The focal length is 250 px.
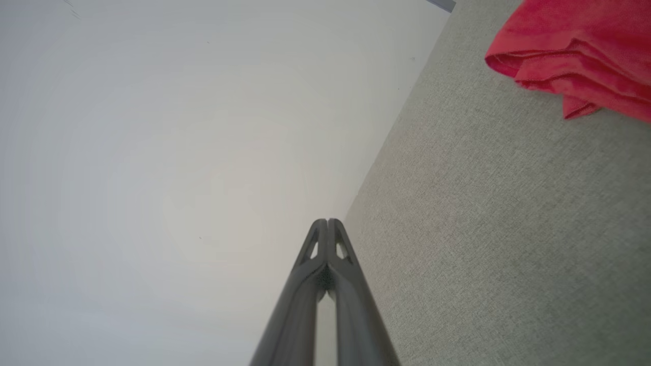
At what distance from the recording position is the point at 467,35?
0.261m

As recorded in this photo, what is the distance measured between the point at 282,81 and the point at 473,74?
1.396 ft

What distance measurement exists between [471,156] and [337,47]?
438 millimetres

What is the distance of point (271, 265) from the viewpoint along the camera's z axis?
78.0 cm

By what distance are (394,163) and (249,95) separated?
37.4 centimetres

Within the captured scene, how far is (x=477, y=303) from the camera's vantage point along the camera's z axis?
169 mm

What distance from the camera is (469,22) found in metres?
0.263

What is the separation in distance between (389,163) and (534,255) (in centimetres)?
24.0

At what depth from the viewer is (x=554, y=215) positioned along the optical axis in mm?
138

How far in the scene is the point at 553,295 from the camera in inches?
5.07

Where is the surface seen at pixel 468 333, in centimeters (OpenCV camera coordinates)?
(9.9, 9.0, 16.9)

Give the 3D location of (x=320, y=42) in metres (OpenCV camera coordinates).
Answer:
(-0.011, -0.332, 0.515)

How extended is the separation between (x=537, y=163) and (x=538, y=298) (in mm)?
81

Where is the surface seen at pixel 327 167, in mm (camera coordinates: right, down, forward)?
(4, -90, 640)

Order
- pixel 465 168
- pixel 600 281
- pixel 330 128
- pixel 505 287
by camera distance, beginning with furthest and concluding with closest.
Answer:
1. pixel 330 128
2. pixel 465 168
3. pixel 505 287
4. pixel 600 281

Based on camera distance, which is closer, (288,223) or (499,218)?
(499,218)

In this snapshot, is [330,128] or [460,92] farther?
[330,128]

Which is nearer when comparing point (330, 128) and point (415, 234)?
point (415, 234)

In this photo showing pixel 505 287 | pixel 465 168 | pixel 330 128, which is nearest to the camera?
pixel 505 287

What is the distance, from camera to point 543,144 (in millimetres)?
153

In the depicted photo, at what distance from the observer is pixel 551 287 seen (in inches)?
5.15

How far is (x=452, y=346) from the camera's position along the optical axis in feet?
0.585

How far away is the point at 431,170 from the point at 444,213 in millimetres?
59
